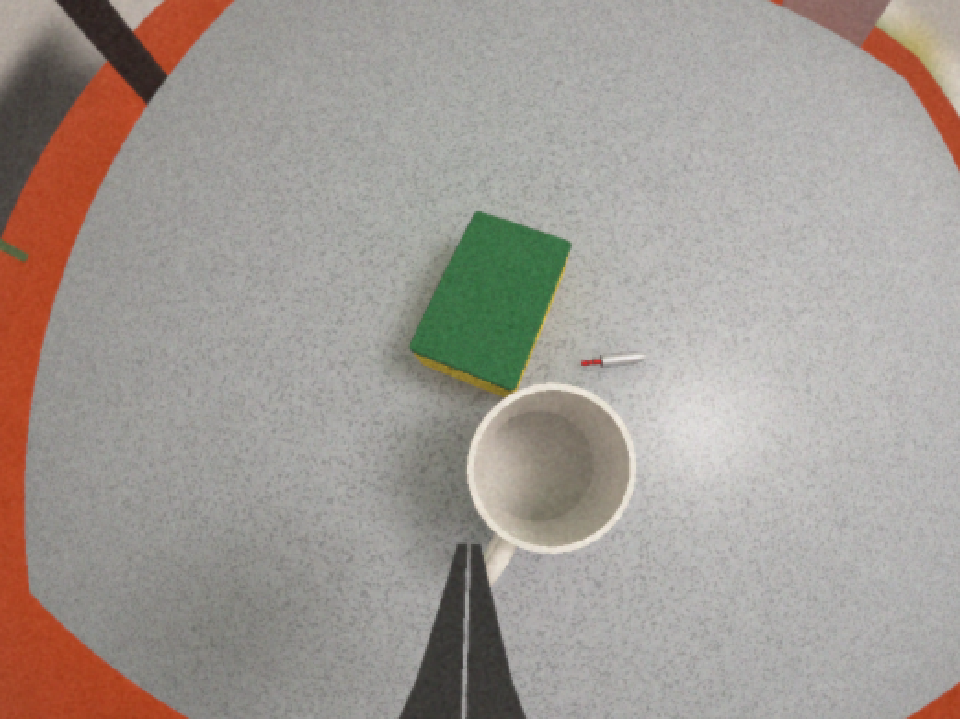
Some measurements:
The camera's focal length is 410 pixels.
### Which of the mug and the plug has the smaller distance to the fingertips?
The mug

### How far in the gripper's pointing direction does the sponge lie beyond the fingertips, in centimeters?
About 15.1 cm

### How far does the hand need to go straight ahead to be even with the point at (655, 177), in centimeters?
About 24.9 cm

